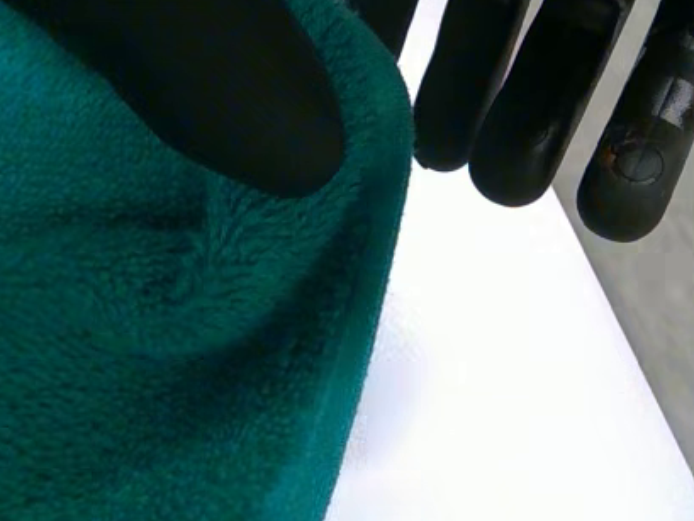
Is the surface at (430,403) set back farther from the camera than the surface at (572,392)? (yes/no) No
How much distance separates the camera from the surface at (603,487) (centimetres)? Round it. 45 cm
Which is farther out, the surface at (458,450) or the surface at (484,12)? The surface at (458,450)
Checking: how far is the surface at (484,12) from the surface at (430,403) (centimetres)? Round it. 28 cm
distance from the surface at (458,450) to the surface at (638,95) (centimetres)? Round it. 30 cm
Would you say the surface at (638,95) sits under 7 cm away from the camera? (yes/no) No
